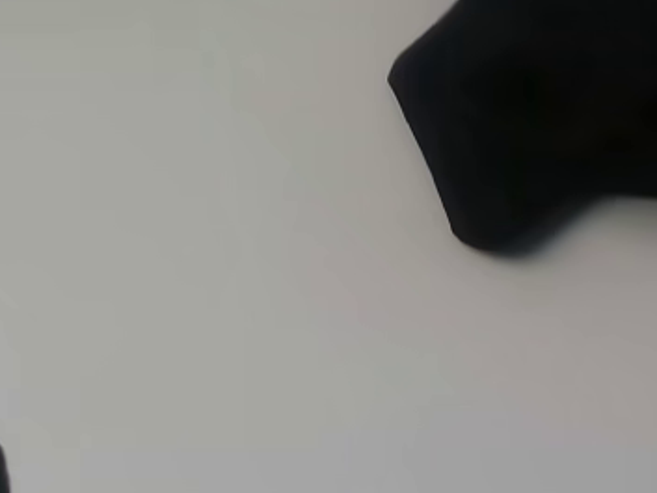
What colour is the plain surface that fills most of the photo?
The surface is a pale grey.
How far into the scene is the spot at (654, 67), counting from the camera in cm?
50.0 cm.
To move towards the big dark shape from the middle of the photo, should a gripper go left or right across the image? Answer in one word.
Right
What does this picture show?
It shows a black shape with an angled edge reaching in from the upper right over a plain pale grey surface, with a small dark bit at the lower left edge.
